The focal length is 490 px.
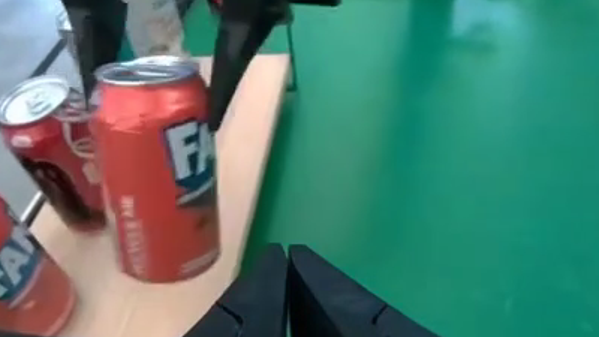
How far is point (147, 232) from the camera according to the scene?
239mm

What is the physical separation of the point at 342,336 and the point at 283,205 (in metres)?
0.38

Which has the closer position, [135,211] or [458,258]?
[135,211]

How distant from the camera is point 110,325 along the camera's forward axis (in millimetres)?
321

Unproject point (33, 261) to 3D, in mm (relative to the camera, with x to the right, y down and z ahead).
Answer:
(-170, 59, 289)

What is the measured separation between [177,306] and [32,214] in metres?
0.23

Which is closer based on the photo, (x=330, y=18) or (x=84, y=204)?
(x=84, y=204)

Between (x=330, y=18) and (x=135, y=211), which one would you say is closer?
(x=135, y=211)

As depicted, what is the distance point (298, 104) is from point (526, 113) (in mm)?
226

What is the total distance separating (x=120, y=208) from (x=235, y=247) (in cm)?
14.2

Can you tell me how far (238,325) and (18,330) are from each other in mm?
290

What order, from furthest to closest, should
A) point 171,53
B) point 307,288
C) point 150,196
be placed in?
point 171,53, point 150,196, point 307,288

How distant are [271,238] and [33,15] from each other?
2.96 m

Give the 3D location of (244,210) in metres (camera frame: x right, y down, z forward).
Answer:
(-0.045, 0.034, 0.387)

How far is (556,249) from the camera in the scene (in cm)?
38.5

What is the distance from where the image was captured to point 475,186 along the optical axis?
438 mm

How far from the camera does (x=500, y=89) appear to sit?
1.723 ft

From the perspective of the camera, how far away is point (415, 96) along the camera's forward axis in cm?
53.4

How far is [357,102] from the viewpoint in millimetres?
539

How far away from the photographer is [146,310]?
0.33 meters

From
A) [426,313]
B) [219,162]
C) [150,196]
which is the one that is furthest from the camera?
[219,162]

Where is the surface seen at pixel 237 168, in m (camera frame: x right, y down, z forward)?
(-0.056, 0.000, 0.422)

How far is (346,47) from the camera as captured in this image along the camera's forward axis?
2.022 ft
